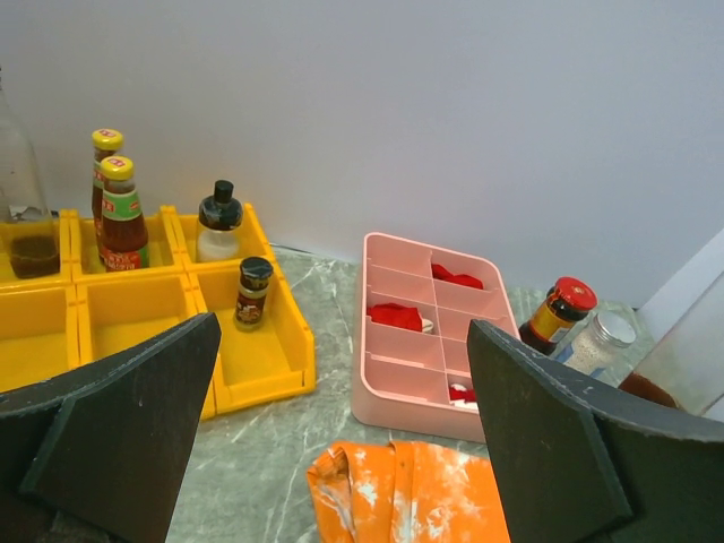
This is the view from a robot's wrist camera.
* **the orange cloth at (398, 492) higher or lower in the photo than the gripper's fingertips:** lower
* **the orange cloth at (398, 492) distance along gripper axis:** 3.7 cm
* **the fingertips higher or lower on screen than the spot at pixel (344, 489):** higher
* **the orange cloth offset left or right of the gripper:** 4.6 cm right
